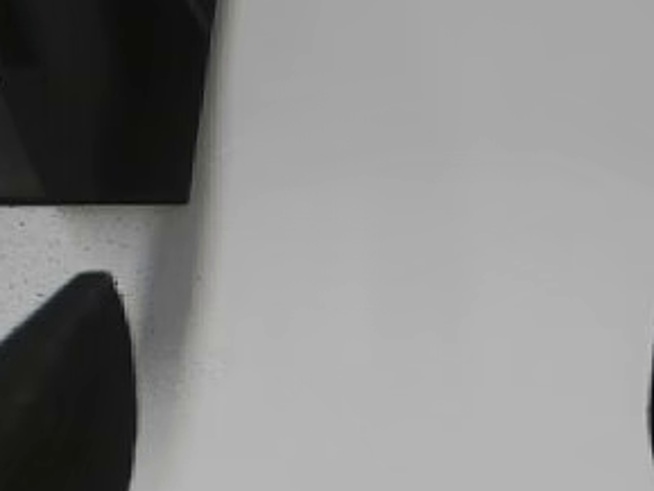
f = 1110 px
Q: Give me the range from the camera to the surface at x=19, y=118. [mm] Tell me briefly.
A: Somewhere near 354 millimetres.
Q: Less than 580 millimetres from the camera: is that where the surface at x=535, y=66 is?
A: yes
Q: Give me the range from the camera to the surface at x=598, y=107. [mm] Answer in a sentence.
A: It's 410 millimetres away.
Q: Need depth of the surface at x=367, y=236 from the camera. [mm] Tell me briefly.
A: Roughly 386 millimetres from the viewpoint.
